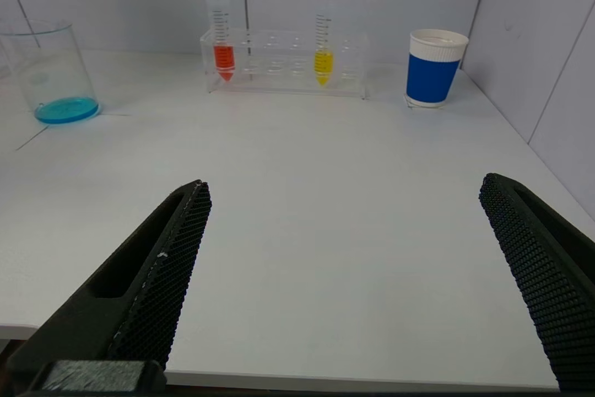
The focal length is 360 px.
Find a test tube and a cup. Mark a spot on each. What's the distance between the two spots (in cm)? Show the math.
Test tube: pixel (223, 57), depth ≈ 51.2 cm
Cup: pixel (438, 46), depth ≈ 45.4 cm
Offset in the image plane ≈ 28.9 cm
Depth offset = 51.2 - 45.4 = 5.8 cm
Distance = √(offset in the image plane² + depth offset²) = √(28.9² + 5.8²) = 29.5 cm
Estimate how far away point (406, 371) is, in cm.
21.3
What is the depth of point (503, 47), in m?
0.519
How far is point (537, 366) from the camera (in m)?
0.218
